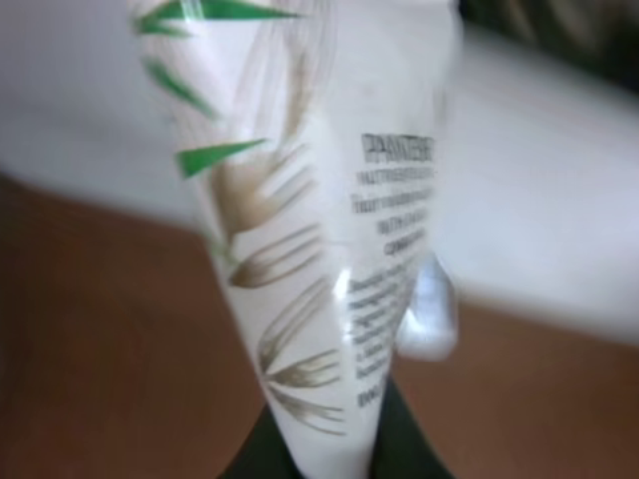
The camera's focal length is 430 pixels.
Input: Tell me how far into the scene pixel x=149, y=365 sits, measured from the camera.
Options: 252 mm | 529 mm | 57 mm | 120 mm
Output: 529 mm
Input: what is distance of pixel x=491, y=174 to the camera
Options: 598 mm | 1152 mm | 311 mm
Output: 598 mm
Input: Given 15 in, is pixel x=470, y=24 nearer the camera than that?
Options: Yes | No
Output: No
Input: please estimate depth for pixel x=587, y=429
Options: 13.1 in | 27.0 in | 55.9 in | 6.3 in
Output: 27.0 in
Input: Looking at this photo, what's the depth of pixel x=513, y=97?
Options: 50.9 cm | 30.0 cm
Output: 50.9 cm
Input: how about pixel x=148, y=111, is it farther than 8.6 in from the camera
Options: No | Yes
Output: Yes
